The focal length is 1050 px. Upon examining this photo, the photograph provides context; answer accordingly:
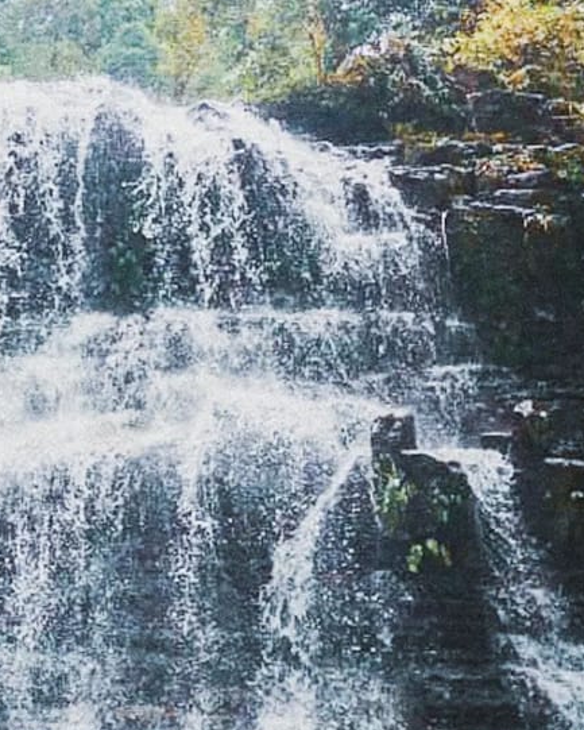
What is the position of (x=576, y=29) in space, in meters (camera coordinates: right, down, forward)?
(4.13, -4.95, 15.65)

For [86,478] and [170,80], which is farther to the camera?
[170,80]

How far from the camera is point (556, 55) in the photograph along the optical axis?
1535 centimetres

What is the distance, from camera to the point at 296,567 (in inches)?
361

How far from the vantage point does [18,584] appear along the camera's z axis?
29.4ft

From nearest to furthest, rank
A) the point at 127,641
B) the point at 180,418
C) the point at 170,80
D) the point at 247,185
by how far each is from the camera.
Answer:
1. the point at 127,641
2. the point at 180,418
3. the point at 247,185
4. the point at 170,80

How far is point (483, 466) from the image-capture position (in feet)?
32.2

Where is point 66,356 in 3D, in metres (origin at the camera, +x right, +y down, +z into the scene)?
(-2.51, -0.09, 11.47)

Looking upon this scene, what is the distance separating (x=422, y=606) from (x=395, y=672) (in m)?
0.61

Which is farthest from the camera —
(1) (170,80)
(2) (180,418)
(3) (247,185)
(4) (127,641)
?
(1) (170,80)

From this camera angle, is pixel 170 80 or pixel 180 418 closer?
pixel 180 418

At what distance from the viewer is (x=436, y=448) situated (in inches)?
413

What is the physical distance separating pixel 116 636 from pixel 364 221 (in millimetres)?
6146

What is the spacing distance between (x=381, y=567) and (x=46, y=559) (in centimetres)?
286

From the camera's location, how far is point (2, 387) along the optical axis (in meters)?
11.0

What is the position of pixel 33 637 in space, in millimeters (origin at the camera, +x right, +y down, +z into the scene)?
(-2176, 2270, 8767)

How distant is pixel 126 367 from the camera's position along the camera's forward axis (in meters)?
11.3

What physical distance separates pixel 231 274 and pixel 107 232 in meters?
1.70

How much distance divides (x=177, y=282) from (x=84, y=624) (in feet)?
16.4

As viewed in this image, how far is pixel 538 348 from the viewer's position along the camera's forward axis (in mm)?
11549

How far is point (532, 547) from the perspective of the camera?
30.8ft

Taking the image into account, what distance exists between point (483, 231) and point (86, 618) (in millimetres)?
6241
